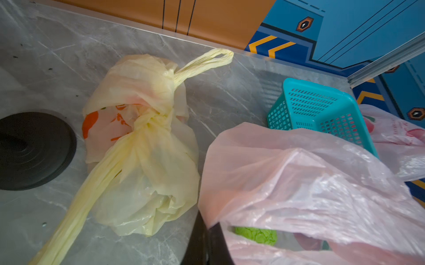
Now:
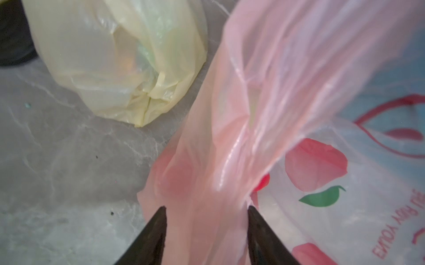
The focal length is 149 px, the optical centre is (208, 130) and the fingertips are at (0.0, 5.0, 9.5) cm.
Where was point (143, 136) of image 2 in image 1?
[148, 238]
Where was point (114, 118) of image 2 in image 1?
[131, 233]
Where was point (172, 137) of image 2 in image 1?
[172, 234]
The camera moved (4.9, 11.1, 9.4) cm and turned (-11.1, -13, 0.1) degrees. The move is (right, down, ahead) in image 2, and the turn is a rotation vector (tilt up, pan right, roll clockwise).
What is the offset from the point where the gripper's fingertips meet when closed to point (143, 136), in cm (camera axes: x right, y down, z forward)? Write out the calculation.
In image 1: (148, 238)
Lens distortion: small, but non-square pixels can throw off triangulation
Estimated depth: about 20.1 cm
Right of the camera = (x - centre x) * depth / focal length = (143 - 208) * 20.1 / 149 = -8.8 cm
Down from the camera = (y - centre y) * depth / focal length = (136 - 130) * 20.1 / 149 = 0.8 cm
From the fingertips = (right, down, depth) - fingertips = (-8.8, 0.8, 20.1) - (0.0, 5.0, 9.5) = (-8.8, -4.2, 10.6) cm
Between the fingers? no
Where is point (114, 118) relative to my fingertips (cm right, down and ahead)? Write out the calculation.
In image 1: (131, 233)
Lens distortion: small, but non-square pixels can throw off triangulation
Estimated depth: about 17.2 cm
Right of the camera = (x - centre x) * depth / focal length = (114 - 208) * 17.2 / 149 = -10.9 cm
Down from the camera = (y - centre y) * depth / focal length = (118 - 130) * 17.2 / 149 = -1.4 cm
From the fingertips = (right, down, depth) - fingertips = (-10.9, -1.4, 17.2) - (0.0, 5.0, 9.5) = (-10.9, -6.4, 7.7) cm
Between the fingers? no
